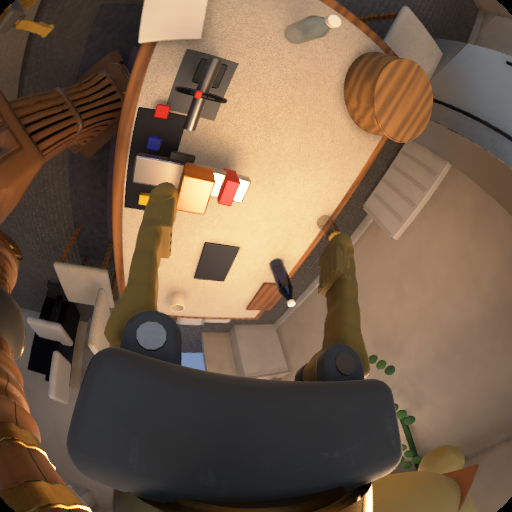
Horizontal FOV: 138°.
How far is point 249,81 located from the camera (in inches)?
18.07

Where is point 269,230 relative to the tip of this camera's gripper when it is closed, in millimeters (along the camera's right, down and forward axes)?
(58, -88, 761)

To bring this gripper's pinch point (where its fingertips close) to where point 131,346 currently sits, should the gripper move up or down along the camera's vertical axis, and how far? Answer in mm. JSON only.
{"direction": "down", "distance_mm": 45}

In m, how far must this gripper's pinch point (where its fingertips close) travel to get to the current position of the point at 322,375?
0.098

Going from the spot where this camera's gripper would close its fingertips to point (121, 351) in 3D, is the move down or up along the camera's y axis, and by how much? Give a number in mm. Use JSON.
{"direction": "down", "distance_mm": 42}

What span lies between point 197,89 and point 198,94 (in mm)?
49

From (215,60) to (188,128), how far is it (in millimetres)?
152

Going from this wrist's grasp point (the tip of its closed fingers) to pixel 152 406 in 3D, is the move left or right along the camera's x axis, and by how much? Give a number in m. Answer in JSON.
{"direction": "left", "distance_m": 0.019}

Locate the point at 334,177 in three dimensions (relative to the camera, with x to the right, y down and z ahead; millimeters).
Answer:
(312, -312, 765)

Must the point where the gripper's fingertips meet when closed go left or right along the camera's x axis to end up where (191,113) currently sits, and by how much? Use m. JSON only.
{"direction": "left", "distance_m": 0.128}

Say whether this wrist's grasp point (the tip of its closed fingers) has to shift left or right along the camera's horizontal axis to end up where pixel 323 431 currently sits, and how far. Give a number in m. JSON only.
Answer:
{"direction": "right", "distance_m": 0.016}

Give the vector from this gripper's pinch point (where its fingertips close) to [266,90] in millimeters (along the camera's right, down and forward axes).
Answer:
(31, -463, 353)

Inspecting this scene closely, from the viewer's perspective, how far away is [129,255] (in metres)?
0.805

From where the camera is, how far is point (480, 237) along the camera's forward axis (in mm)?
971

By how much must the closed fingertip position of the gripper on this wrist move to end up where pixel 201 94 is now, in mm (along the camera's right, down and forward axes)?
(-95, -263, 153)

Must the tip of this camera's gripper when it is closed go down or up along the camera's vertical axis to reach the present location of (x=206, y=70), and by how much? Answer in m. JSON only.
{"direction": "up", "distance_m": 0.330}

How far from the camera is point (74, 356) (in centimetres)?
190.6

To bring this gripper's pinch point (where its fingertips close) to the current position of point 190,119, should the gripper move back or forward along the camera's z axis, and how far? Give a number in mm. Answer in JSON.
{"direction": "forward", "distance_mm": 215}

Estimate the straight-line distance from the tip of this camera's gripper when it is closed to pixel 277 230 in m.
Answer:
0.782

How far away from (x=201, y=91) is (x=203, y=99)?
4.7cm
